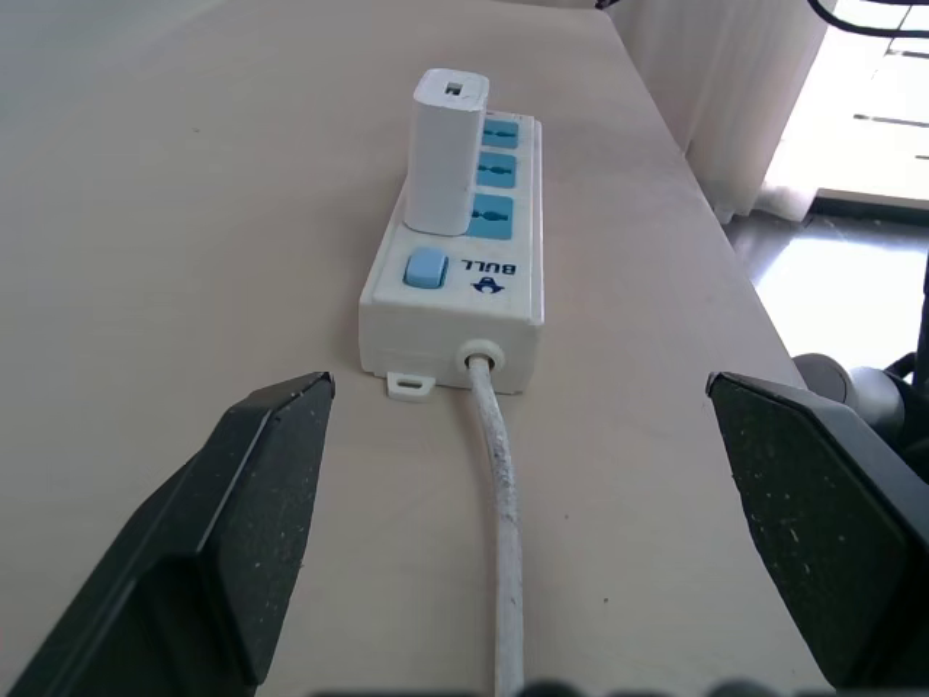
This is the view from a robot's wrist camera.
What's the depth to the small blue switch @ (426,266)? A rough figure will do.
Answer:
18 centimeters
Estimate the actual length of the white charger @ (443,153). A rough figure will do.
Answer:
6 centimeters
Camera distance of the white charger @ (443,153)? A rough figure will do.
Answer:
18 centimeters
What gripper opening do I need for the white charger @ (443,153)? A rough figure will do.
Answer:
2 centimeters
